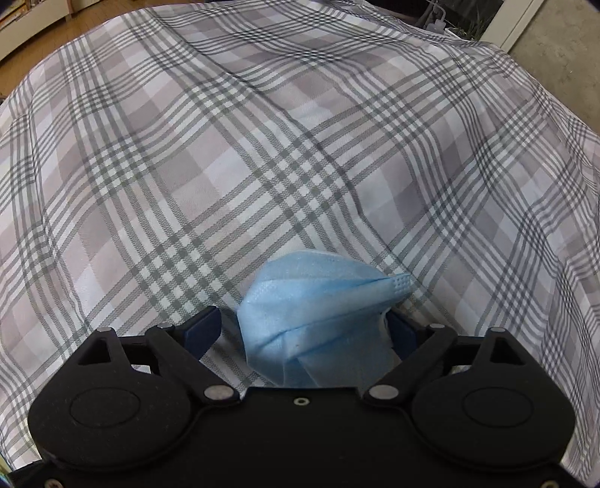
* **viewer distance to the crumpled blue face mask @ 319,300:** 11.1 cm
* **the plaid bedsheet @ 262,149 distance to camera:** 16.4 cm
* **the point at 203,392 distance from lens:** 6.0 cm
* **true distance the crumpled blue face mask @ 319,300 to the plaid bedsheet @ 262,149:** 10.2 cm
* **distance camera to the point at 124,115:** 16.8 cm
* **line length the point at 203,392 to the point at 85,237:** 14.4 cm
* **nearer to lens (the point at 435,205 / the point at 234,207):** the point at 234,207
